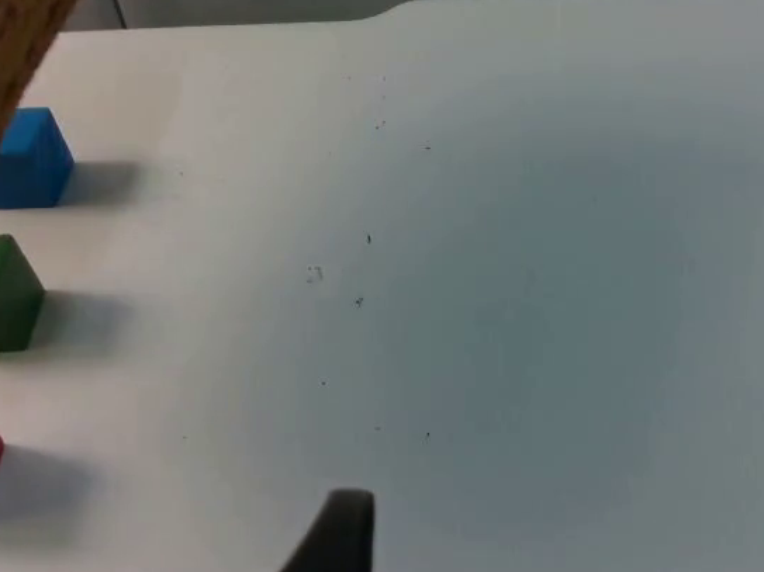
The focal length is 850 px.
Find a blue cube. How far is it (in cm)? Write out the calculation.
Location: (23, 160)
Edges: (8, 209), (56, 123)
Apparent size = √((56 − 8)² + (209 − 123)²) = 98 px
True size ≈ 6.8 cm
Depth = focal length × true size / apparent size = 850 × 6.8 / 98 = 59.0 cm
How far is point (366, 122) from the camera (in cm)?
64.6
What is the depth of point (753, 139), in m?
0.60
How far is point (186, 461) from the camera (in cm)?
45.9
